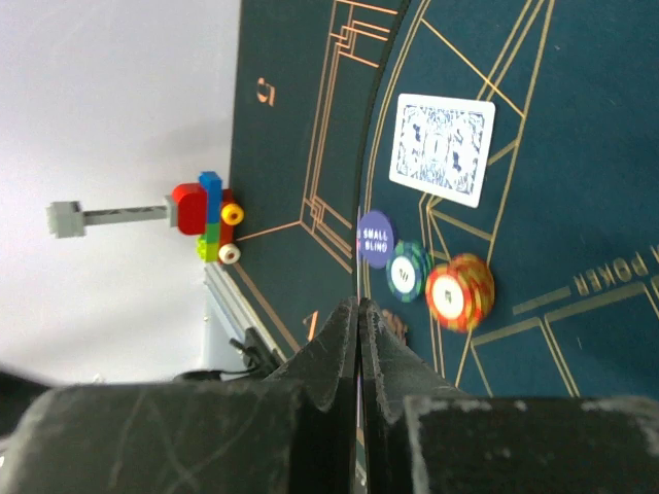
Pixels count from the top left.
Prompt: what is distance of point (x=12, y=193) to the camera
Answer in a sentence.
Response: The camera is 59.2 centimetres from point (x=12, y=193).

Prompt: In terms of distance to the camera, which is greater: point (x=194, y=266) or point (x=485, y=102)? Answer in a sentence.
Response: Point (x=194, y=266) sits farther back.

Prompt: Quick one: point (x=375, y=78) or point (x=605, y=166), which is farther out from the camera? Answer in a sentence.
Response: Point (x=375, y=78) is more distant.

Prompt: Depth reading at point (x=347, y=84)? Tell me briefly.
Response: Maybe 38.7 centimetres.

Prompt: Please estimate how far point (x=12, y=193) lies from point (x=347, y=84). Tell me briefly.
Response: Around 46.8 centimetres.

